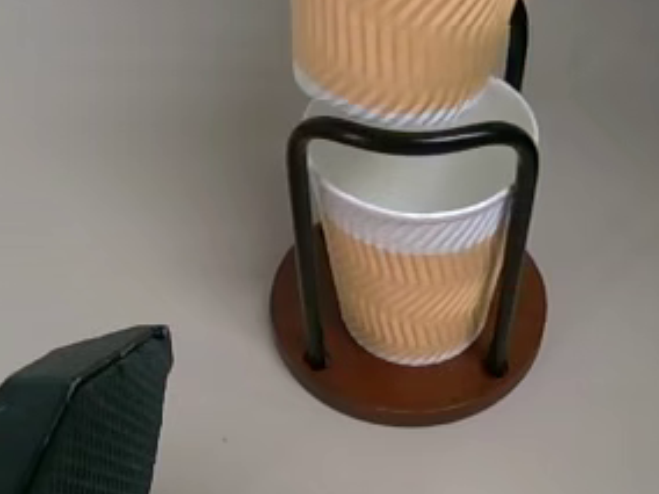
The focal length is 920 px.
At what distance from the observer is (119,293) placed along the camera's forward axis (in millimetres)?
353

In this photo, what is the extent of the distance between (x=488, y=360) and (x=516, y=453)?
3.3 cm

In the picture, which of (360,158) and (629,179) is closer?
(360,158)

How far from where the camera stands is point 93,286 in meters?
0.36

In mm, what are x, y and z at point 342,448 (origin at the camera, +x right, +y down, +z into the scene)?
(4, 69, 307)

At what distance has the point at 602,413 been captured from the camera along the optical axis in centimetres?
31.2

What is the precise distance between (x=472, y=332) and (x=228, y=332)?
9.0 centimetres

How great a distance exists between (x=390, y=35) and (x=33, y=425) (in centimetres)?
17.3

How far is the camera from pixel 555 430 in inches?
12.16

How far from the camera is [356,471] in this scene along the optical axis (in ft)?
0.99

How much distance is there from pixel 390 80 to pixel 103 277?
0.17 meters

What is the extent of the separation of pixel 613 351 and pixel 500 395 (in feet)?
0.16

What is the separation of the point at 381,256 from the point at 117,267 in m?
0.13

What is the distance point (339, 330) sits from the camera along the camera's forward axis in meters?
0.33

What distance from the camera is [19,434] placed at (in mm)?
71

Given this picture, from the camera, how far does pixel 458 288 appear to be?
0.29 meters

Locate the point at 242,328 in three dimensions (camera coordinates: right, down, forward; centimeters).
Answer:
(-3.2, 3.0, 34.0)

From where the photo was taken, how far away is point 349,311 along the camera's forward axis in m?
0.32

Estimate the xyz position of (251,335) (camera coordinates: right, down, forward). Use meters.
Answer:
(-0.029, 0.033, 0.338)
